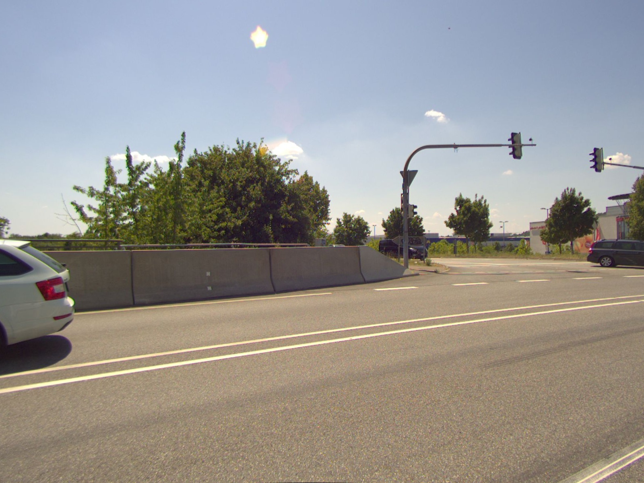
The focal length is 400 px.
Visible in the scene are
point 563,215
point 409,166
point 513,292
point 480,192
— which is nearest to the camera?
point 513,292

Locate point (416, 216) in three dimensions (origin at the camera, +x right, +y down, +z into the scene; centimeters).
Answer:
(1610, -407, 6824)

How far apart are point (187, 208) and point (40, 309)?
11.9 meters

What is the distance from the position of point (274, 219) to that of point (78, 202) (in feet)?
34.2

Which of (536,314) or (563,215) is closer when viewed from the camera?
(536,314)

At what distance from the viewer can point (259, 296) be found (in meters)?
9.22

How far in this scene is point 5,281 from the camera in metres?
4.51

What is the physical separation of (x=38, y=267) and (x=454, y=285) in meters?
9.98

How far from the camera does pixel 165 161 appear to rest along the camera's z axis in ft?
47.1

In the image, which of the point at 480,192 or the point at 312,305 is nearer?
the point at 312,305

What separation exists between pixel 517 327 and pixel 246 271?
6476 mm

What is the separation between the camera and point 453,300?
9.01 metres

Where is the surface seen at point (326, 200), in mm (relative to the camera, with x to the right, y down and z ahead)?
(376, -3838, 38802)

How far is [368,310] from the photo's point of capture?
7.77 metres

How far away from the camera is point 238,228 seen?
18.1 meters

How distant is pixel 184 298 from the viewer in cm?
886

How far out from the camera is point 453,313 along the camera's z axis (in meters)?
7.47

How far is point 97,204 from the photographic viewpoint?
12.6 meters

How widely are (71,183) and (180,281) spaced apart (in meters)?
5.94

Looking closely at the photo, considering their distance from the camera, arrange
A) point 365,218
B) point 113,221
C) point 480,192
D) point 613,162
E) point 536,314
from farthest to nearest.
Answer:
1. point 365,218
2. point 480,192
3. point 613,162
4. point 113,221
5. point 536,314

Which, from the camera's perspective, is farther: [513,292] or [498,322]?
[513,292]

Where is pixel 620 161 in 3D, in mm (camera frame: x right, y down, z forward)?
(17823, -4595, 24140)

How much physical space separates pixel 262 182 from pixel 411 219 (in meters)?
50.6
